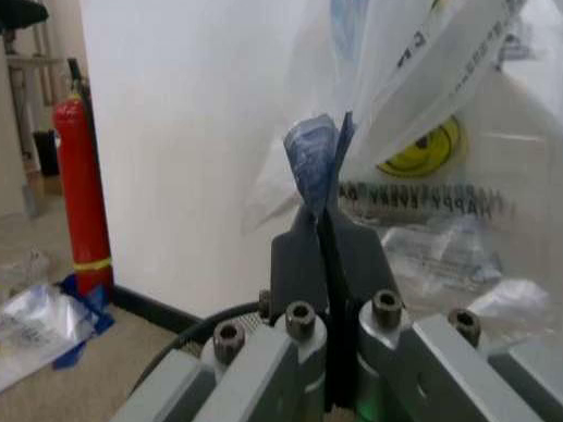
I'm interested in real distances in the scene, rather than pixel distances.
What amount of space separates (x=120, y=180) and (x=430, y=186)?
0.721m

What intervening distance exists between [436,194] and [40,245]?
4.982 ft

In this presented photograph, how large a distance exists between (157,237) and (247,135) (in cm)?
33.1

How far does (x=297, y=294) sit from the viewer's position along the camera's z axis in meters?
0.100

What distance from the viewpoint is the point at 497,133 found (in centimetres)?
40.5

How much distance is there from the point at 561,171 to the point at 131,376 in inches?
29.81

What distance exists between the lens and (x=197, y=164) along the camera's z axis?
72.4 cm

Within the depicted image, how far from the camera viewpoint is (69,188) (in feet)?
3.046

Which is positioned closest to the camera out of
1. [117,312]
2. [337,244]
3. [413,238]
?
[337,244]

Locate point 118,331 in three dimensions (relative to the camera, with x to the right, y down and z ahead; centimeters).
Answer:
(-40.7, 22.5, 87.0)

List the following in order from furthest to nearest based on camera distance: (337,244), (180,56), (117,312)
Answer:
1. (117,312)
2. (180,56)
3. (337,244)

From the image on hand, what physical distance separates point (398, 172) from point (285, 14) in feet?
0.878

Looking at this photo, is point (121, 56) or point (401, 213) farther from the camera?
point (121, 56)

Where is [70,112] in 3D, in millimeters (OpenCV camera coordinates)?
(-540, -189, 895)

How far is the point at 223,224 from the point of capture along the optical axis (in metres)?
0.716

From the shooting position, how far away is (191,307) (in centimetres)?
81.2

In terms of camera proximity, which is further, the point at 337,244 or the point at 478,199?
the point at 478,199

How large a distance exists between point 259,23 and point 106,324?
2.217 ft

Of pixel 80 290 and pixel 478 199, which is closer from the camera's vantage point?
pixel 478 199

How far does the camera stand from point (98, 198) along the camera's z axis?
95.0 cm

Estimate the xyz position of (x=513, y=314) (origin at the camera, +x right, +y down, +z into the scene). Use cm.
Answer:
(27.4, 9.2, 41.3)

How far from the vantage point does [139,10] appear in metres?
0.738

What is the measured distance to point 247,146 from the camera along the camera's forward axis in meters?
0.652
